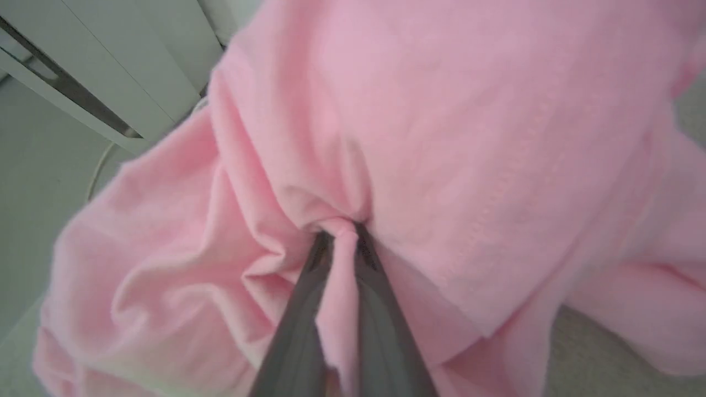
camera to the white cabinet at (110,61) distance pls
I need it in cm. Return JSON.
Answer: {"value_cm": 47.9}
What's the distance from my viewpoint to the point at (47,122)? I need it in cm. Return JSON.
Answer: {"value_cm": 72.1}
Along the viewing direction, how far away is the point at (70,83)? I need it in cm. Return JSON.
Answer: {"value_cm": 45.6}
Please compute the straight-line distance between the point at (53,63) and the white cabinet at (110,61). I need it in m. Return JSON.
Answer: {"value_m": 0.081}
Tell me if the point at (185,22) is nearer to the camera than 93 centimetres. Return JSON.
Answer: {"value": true}
